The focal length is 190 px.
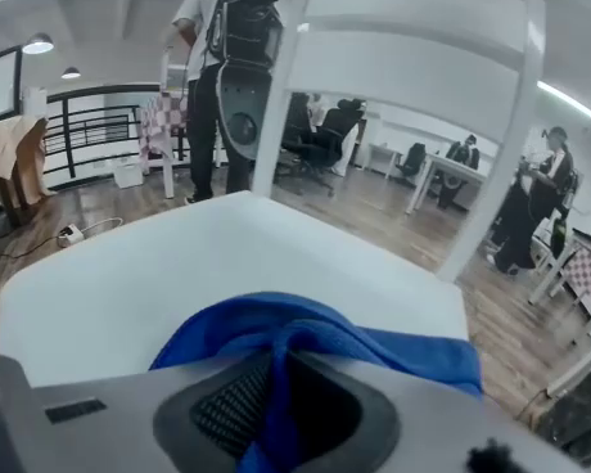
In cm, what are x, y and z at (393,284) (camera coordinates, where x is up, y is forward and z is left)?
(-5.2, 20.1, -11.0)

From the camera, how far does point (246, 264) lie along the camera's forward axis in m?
0.186

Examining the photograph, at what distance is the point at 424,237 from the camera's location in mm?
1652

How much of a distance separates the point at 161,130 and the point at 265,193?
119.4cm

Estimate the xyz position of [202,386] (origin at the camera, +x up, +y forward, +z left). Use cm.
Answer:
(-5.3, 5.3, 3.3)

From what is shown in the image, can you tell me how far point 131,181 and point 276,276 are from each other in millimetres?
2017

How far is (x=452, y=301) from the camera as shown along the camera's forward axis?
0.191 metres

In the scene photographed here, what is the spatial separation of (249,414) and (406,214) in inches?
99.10

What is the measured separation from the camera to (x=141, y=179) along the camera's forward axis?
148.9 centimetres

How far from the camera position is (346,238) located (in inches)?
10.75

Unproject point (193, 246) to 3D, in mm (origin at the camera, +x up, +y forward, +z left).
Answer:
(-9, 192, 110)

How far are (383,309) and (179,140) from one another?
2696 mm

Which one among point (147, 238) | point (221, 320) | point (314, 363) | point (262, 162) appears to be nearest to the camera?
point (314, 363)

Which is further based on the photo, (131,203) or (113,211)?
(131,203)

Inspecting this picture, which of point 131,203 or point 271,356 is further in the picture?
point 131,203

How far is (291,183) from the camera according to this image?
87.91 inches

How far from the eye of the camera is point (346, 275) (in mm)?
200

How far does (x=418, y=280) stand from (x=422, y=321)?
70 mm

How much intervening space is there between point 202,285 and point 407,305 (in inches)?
7.80

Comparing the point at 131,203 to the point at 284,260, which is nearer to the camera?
the point at 284,260

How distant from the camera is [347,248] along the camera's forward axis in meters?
0.249

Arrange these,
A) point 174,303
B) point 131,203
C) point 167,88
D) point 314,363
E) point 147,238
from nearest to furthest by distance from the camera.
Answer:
point 314,363
point 174,303
point 147,238
point 167,88
point 131,203

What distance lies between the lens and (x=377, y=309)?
16.5cm
